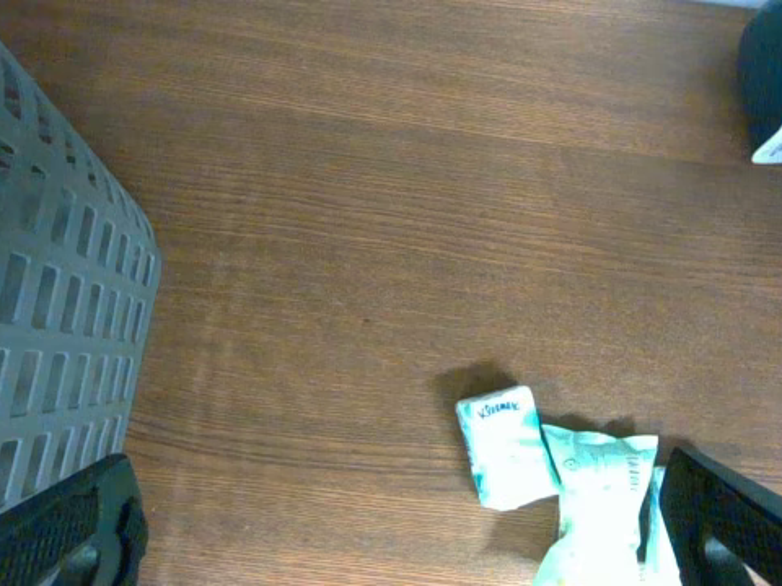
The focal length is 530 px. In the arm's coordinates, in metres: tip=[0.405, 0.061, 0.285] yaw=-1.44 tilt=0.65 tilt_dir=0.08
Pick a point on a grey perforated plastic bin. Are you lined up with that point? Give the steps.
Grey perforated plastic bin: pixel (20, 254)
Spot straight below the gripper: (385, 418)
Gap right in the picture ≈ -0.151 m
Gap up in the picture ≈ 0.070 m
Picture right, in the arm's axes = (cos(yaw), sin(yaw)) = (cos(-1.44), sin(-1.44)) = (0.130, -0.991)
Picture up, in the arm's axes = (-sin(yaw), cos(yaw)) = (0.991, 0.130)
Move = gap right × picture right + gap up × picture up = -0.151 × (0.130, -0.991) + 0.070 × (0.991, 0.130) = (0.050, 0.159) m
Target = tip + move = (0.405, 0.061) + (0.050, 0.159) = (0.455, 0.220) m
Length of the move = √(0.050² + 0.159²) = 0.167 m
Lined up (within 0.02 m)? 0.167 ≥ 0.02, so no
